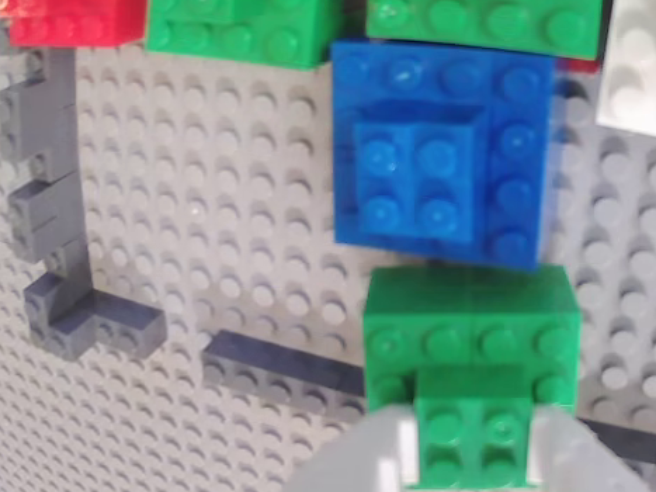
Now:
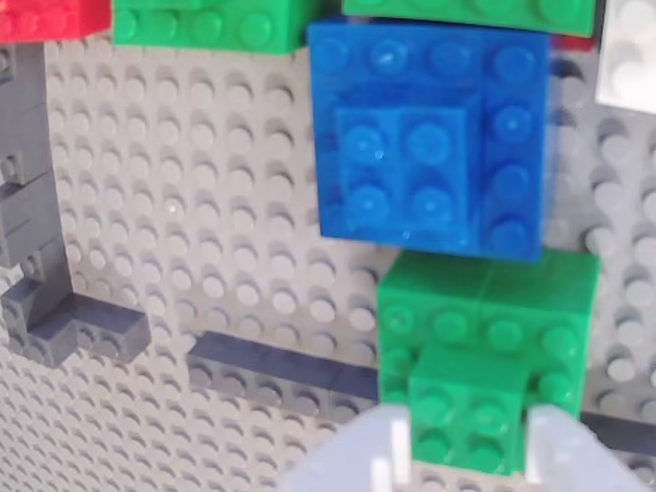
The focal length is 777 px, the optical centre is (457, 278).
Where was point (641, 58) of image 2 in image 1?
[639, 83]
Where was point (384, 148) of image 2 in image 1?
[397, 160]
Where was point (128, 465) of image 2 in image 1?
[139, 458]
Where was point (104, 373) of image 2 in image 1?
[120, 367]
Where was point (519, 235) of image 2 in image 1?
[520, 245]
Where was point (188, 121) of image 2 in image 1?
[214, 128]
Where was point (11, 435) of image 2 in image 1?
[25, 426]
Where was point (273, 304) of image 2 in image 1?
[286, 306]
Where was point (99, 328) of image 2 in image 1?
[118, 324]
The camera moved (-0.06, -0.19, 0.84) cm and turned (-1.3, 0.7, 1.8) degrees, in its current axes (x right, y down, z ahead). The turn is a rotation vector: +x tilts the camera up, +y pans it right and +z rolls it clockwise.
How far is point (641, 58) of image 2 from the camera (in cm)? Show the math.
Match in image 1: (639, 83)
Lens distortion: too large to triangulate
Depth by eye ≈ 8.8 cm
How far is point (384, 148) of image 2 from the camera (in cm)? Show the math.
Match in image 1: (397, 160)
Lens distortion: small
Without the rotation = (397, 160) rotated by (1.3, -0.7, -1.8) degrees = (383, 144)
Disparity in y = 144 − 148 = -4 px, too small to triangulate
Depth by eye ≈ 9.0 cm
